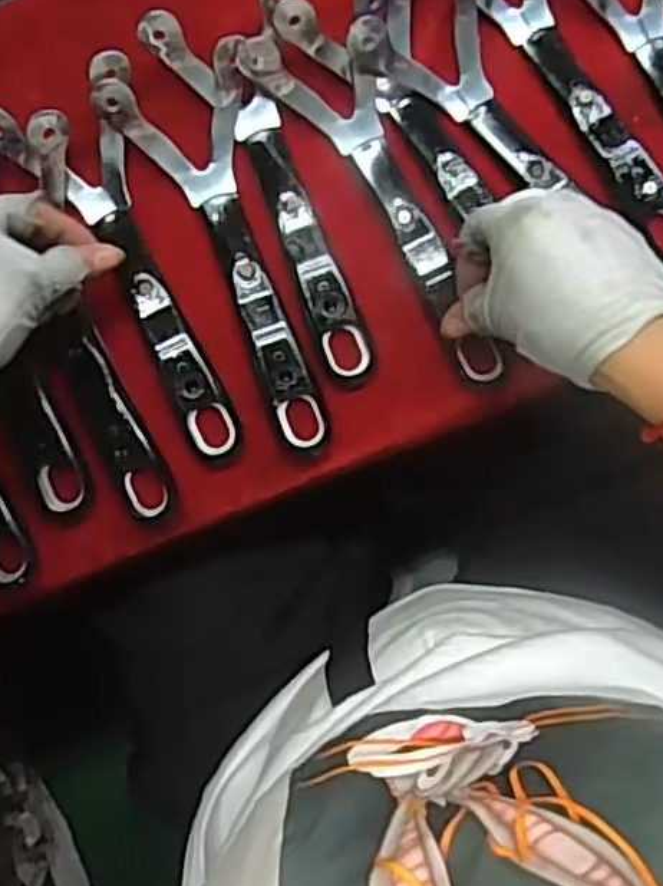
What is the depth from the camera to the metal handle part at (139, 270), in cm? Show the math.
Opposite edges: (92, 60), (216, 464)
Actual size parallel to the image plane ≈ 23.0 cm
Size in the image = sqrt((216 - 92)^2 + (464 - 60)^2) = 423 px
Focal length ≈ 850 px
Depth = focal length * actual size / size in the image = 850 * 23.0 / 423 = 46.2 cm
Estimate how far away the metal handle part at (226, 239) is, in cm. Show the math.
Opposite edges: (218, 53), (322, 449)
Actual size parallel to the image plane ≈ 22.1 cm
Size in the image = sqrt((322 - 218)^2 + (449 - 53)^2) = 409 px
Depth = focal length * actual size / size in the image = 850 * 22.1 / 409 = 45.9 cm
